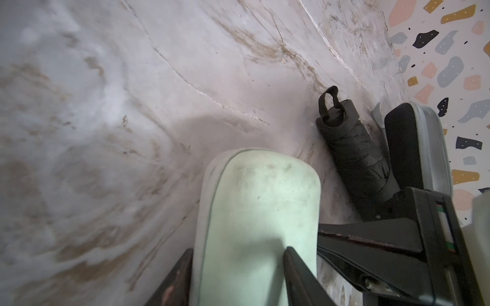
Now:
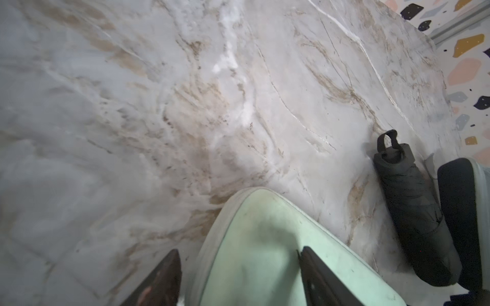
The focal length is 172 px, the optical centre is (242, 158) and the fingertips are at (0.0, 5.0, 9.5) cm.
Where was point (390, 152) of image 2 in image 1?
[332, 113]
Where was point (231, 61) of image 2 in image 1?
[64, 21]
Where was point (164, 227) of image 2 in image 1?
out of view
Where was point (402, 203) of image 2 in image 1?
[350, 167]
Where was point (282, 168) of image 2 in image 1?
[190, 169]
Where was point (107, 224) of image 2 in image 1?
out of view
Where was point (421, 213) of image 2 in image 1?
[369, 174]
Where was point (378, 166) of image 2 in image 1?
[322, 132]
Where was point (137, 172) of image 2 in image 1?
out of view
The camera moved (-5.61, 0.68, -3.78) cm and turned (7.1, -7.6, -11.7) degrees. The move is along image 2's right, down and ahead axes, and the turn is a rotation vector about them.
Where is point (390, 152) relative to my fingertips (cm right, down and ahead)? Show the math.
Same point in image 1: (332, 113)
Lens distortion: small
Corrected for the turn = (332, 113) rotated by (-7.1, 7.6, 11.7) degrees = (367, 155)
Parallax in x = 367 - 390 = -23 px
Pixels from centre = 367 - 242 = 125 px
Depth = (focal length * move right - pixels from centre * move ahead) / parallax = (172 * (-5.61) - 125 * (-3.78)) / (-23) = (-964.92 - (-472.5)) / (-23) = -492.42 / (-23) = 21.4 cm
Right of the camera: about 18.6 cm
Down from the camera: about -0.8 cm
Offset = (right, down, depth) - fingertips = (18.6, -0.8, 21.4) - (0.0, 5.0, 9.5) = (18.6, -5.8, 11.9) cm
Between the fingers? no
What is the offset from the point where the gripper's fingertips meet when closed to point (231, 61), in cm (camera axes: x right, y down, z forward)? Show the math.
Same point in image 1: (64, 21)
Lens distortion: small
Corrected for the turn = (64, 21) rotated by (-7.1, 7.6, 11.7) degrees = (141, 40)
Parallax in x = 141 - 231 = -90 px
Pixels from centre = 141 - 242 = -101 px
Depth = (focal length * move right - pixels from centre * move ahead) / parallax = (172 * (-5.61) - (-101) * (-3.78)) / (-90) = (-964.92 - 381.78) / (-90) = -1346.7 / (-90) = 15.0 cm
Right of the camera: about -0.9 cm
Down from the camera: about -8.0 cm
Offset = (right, down, depth) - fingertips = (-0.9, -8.0, 15.0) - (0.0, 5.0, 9.5) = (-0.9, -13.0, 5.5) cm
Between the fingers? no
